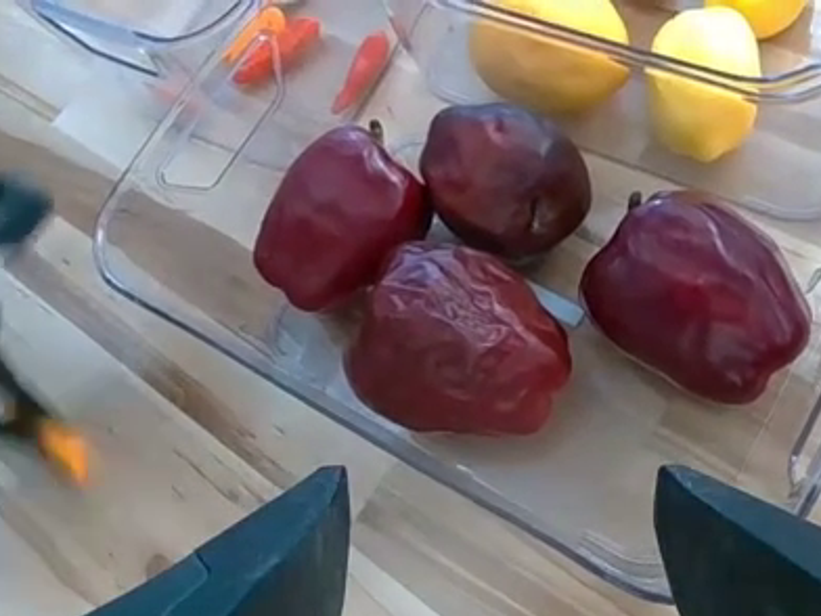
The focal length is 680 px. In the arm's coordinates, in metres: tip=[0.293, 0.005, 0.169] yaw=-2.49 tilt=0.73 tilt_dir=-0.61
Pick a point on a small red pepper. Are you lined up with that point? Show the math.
Small red pepper: pixel (371, 53)
Going straight down, the gripper lands at: (599, 566)
Gap right in the image ≈ -0.107 m
Gap up in the image ≈ 0.282 m
Image right, in the arm's axes = (cos(yaw), sin(yaw)) = (cos(-2.49), sin(-2.49)) = (-0.795, -0.606)
Image up, in the arm's axes = (-sin(yaw), cos(yaw)) = (0.606, -0.795)
Move = gap right × image right + gap up × image up = -0.107 × (-0.795, -0.606) + 0.282 × (0.606, -0.795) = (0.256, -0.159) m
Target = tip + move = (0.293, 0.005) + (0.256, -0.159) = (0.549, -0.154) m
Length of the move = √(0.256² + (-0.159)²) = 0.301 m
Lined up (within 0.02 m)? 0.301 ≥ 0.02, so no
